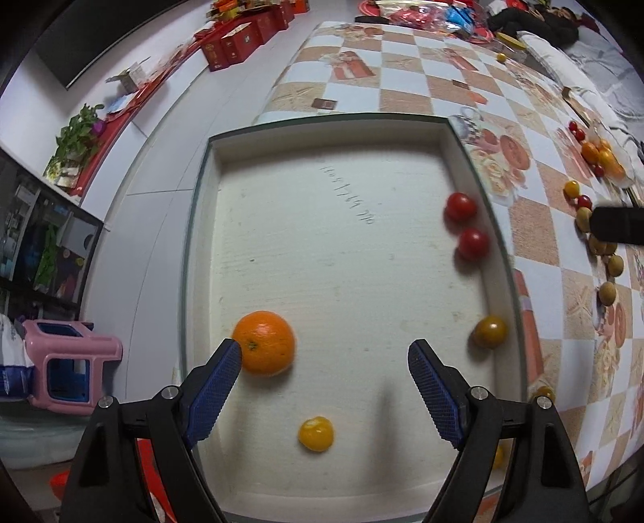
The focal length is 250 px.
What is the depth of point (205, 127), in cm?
106.6
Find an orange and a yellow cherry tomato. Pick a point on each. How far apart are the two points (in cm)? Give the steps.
Orange: at (265, 336), depth ≈ 12.7 cm
Yellow cherry tomato: at (316, 431), depth ≈ 12.6 cm
Difference in the image plane ≈ 6.5 cm
Depth difference = 12.7 - 12.6 = 0.1 cm
Total distance = √(difference in the image plane² + depth difference²) = √(6.5² + 0.1²) = 6.5 cm
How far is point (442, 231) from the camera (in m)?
0.17
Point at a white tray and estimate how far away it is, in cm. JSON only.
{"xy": [365, 278], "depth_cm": 16.4}
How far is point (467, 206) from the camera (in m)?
0.16
